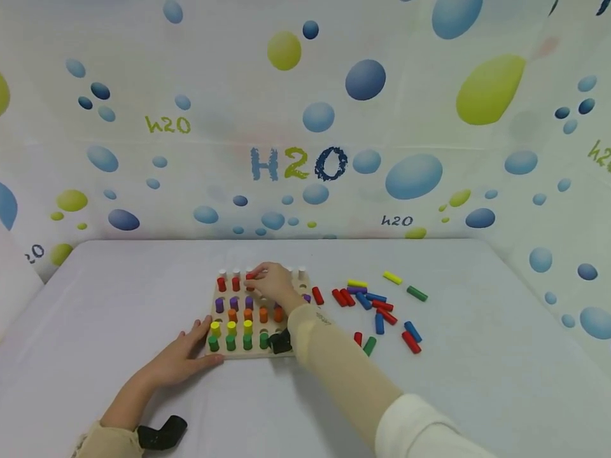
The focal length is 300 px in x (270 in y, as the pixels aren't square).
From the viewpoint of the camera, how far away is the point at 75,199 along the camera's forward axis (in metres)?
0.632

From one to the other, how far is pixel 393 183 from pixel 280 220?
279 mm

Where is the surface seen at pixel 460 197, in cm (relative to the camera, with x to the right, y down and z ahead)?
(37.1, -8.2, 73.9)

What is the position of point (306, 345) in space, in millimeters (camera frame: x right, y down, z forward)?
(1, 161, 379)

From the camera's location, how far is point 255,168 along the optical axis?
61.9 cm

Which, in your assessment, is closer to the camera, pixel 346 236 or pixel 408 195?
pixel 408 195

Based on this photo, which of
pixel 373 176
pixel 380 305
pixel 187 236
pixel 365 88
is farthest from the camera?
pixel 187 236

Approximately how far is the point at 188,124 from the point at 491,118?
576 mm

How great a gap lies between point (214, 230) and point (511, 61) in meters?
0.688

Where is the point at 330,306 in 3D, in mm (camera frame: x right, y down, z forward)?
(48, 169, 595)

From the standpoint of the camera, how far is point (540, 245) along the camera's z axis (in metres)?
0.669

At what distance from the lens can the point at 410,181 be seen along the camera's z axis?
0.688 metres

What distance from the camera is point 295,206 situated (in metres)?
0.716

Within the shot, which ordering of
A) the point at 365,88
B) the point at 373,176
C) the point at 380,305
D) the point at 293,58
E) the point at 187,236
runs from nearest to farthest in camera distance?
1. the point at 293,58
2. the point at 365,88
3. the point at 380,305
4. the point at 373,176
5. the point at 187,236

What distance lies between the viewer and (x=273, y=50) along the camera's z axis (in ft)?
1.541

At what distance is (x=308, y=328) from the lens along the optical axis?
388mm

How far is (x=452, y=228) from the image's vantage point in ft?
2.640

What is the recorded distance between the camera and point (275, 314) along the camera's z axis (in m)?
0.551

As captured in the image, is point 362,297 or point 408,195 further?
point 408,195

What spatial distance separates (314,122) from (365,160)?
0.142 m

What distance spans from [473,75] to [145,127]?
0.586m

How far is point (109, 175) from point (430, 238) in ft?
2.546
